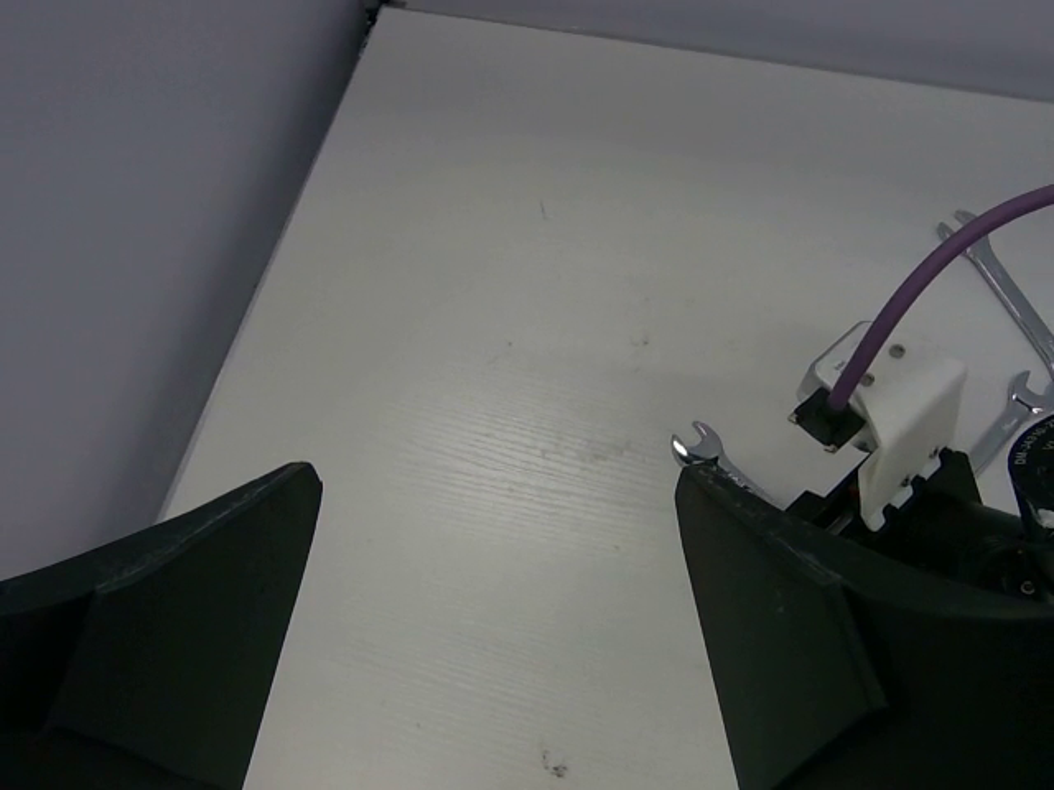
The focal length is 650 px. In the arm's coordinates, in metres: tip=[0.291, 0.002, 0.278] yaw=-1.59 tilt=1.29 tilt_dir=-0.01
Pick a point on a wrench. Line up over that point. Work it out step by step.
Wrench: at (708, 451)
Going straight down, the gripper lands at: (522, 602)
Error right in the picture ≈ 0.121 m
Error up in the picture ≈ 0.093 m
Picture right, in the arm's axes = (cos(yaw), sin(yaw)) = (cos(-1.59), sin(-1.59)) = (-0.019, -1.000)
Picture up, in the arm's axes = (-sin(yaw), cos(yaw)) = (1.000, -0.019)
Move = error right * picture right + error up * picture up = 0.121 * (-0.019, -1.000) + 0.093 * (1.000, -0.019) = (0.091, -0.123) m
New position = tip + move = (0.291, 0.002) + (0.091, -0.123) = (0.382, -0.121) m
Distance to move = sqrt(0.091^2 + (-0.123)^2) = 0.153 m
Lined up already (within 0.02 m)? 0.153 >= 0.02, so no
